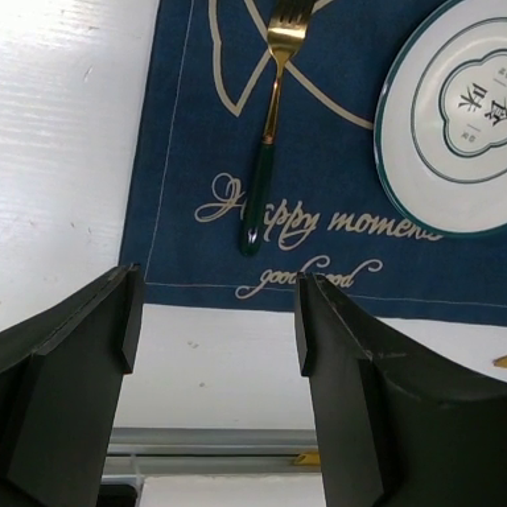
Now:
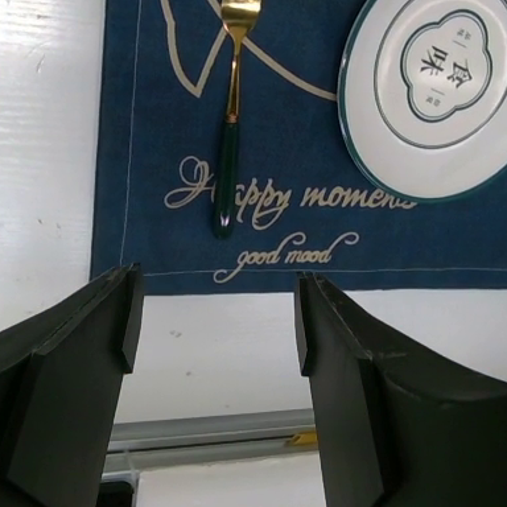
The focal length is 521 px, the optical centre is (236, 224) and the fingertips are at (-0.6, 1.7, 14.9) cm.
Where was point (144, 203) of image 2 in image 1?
[174, 215]
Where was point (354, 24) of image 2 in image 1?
[397, 55]
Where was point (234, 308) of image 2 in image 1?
[252, 324]
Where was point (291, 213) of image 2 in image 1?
[317, 236]
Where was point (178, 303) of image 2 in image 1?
[199, 315]
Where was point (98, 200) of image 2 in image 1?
[130, 208]
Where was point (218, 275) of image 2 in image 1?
[240, 291]
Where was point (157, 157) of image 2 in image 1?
[192, 171]
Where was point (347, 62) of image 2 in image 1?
[387, 92]
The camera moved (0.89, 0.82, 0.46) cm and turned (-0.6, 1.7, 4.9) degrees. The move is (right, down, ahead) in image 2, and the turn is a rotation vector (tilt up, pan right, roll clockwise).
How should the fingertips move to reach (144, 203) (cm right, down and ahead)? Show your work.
Match in image 1: (174, 215)
Lens distortion: small, but the parallax is too slight for a reliable depth
Depth ≈ 34.7 cm
Right of the camera = (x - centre x) * depth / focal length = (144 - 236) * 34.7 / 521 = -6.1 cm
Down from the camera = (y - centre y) * depth / focal length = (203 - 224) * 34.7 / 521 = -1.4 cm
From the fingertips = (right, down, depth) - fingertips = (-6.1, -1.4, 34.7) - (-0.6, 1.7, 14.9) = (-5.5, -3.1, 19.8) cm
Is that point where the fingertips would close? no
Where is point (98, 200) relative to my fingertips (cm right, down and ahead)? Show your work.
Match in image 1: (130, 208)
Lens distortion: small
Without the rotation = (130, 208) rotated by (0.6, -1.7, -4.9) degrees = (113, 212)
Disparity in x = 113 - 98 = 15 px
Pixels from centre = 113 - 236 = -123 px
Depth = (focal length * move right - pixels from centre * move ahead) / disparity = (521 * 0.89 - (-123) * 0.46) / 15 = (463.69 - (-56.58)) / 15 = 520.27 / 15 = 34.7 cm
Right of the camera = (x - centre x) * depth / focal length = (98 - 236) * 34.7 / 521 = -9.2 cm
Down from the camera = (y - centre y) * depth / focal length = (200 - 224) * 34.7 / 521 = -1.6 cm
From the fingertips = (right, down, depth) - fingertips = (-9.2, -1.6, 34.7) - (-0.6, 1.7, 14.9) = (-8.6, -3.3, 19.8) cm
Is that point where the fingertips would close? no
